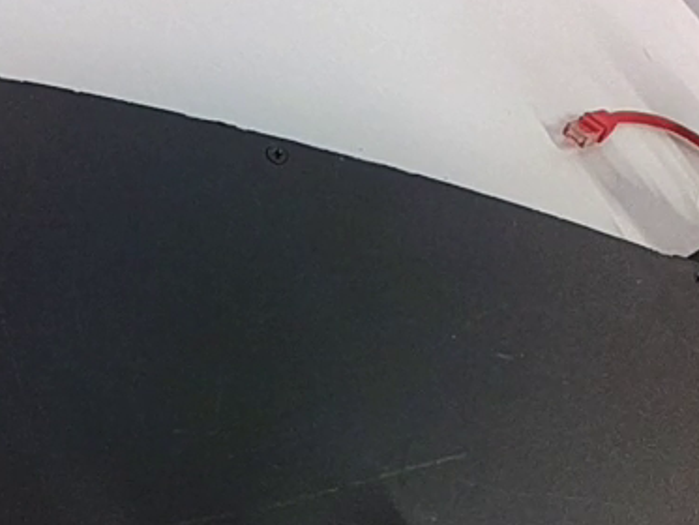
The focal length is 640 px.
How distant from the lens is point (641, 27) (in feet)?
1.241

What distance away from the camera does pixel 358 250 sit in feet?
0.529

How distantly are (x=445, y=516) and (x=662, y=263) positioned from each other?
130 mm

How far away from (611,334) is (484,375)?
52mm

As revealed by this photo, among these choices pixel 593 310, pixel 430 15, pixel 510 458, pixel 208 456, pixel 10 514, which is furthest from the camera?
pixel 430 15

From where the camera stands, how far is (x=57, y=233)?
0.432 feet

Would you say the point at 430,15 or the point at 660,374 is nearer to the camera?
the point at 660,374

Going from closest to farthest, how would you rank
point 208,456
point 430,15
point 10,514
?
point 10,514
point 208,456
point 430,15

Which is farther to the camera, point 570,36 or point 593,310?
point 570,36

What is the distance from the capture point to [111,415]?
12.0 centimetres

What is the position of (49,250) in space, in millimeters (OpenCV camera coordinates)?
(-65, -3, 129)

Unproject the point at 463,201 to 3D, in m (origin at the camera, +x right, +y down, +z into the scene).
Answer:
(0.033, -0.018, 0.183)

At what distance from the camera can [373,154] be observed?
22.7 cm

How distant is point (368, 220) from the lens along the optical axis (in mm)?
167

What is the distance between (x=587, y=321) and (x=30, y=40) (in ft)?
0.665

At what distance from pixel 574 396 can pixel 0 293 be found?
146mm

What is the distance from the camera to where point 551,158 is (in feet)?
0.883

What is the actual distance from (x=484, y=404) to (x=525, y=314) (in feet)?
0.103

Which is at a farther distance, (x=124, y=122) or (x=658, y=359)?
(x=658, y=359)

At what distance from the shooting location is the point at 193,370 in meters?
0.131

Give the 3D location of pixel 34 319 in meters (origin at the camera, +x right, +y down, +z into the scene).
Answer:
(-0.065, 0.012, 0.122)

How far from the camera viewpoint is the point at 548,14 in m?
0.330

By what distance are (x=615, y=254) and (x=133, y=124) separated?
154 millimetres
